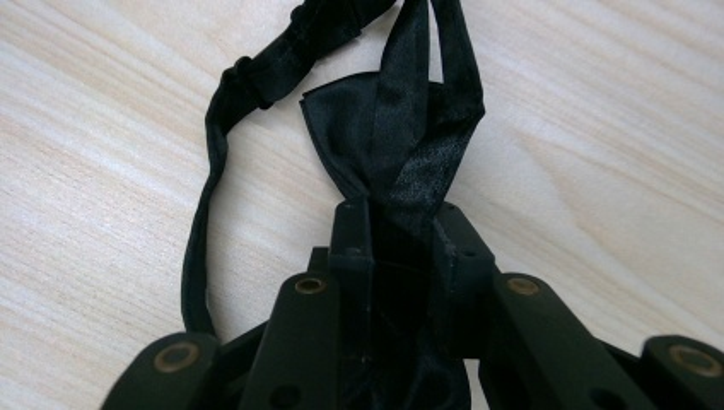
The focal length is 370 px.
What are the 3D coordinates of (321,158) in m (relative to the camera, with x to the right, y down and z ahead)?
(-0.010, -0.012, 0.098)

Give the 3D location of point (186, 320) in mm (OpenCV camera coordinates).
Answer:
(-52, 35, 111)

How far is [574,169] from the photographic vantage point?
11.9cm

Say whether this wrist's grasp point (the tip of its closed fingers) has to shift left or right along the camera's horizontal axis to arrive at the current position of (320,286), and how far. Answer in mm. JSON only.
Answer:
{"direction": "left", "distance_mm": 17}

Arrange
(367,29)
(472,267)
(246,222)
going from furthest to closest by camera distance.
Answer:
(246,222)
(367,29)
(472,267)

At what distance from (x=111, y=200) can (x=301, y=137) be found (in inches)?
2.54

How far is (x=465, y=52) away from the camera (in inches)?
3.32

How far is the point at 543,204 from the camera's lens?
12.0 centimetres

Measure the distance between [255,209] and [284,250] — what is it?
1.6cm

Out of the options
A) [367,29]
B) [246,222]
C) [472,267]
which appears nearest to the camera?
[472,267]

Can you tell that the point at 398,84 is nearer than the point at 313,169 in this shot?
Yes

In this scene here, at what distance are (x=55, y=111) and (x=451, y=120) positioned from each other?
11.9 centimetres

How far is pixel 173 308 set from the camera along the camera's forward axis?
0.12 metres

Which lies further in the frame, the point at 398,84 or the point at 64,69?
the point at 64,69

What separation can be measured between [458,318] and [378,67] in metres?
0.06

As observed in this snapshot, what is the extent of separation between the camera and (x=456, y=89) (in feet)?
0.28

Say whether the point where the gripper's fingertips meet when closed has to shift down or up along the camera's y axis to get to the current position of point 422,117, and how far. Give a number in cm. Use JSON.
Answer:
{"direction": "up", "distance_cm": 2.7}

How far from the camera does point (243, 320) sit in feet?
0.39

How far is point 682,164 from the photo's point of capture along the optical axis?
0.12m

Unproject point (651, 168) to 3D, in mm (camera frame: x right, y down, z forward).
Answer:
(94, -12, 120)

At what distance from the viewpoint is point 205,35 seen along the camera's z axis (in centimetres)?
11.5

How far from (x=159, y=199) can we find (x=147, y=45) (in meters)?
0.05

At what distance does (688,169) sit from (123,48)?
0.18 metres

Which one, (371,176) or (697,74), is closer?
(371,176)

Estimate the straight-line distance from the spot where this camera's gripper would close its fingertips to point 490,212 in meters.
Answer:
0.03

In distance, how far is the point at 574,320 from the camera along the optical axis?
0.06 meters

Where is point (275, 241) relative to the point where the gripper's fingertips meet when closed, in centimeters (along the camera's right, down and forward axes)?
(-3.6, 0.5, 0.5)
